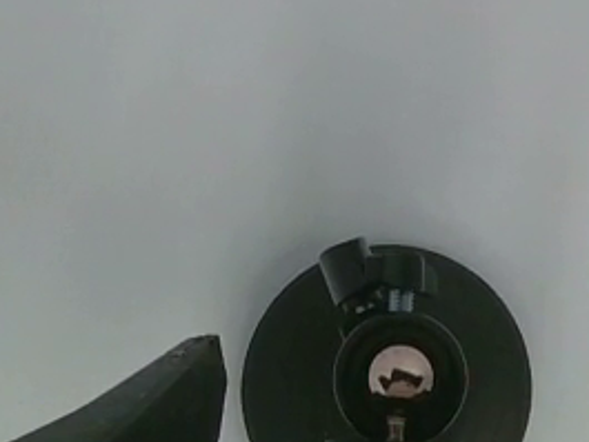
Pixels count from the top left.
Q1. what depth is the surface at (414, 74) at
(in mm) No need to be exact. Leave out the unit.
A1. 376

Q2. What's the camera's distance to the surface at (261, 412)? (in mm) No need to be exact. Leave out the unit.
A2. 338

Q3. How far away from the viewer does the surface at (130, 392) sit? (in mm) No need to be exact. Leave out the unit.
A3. 122

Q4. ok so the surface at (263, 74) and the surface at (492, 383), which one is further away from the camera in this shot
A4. surface at (263, 74)

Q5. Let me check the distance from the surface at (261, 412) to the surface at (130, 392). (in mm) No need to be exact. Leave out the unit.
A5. 221

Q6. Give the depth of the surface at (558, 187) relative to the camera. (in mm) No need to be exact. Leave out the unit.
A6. 356

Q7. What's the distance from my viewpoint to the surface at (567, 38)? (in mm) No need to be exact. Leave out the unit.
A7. 371

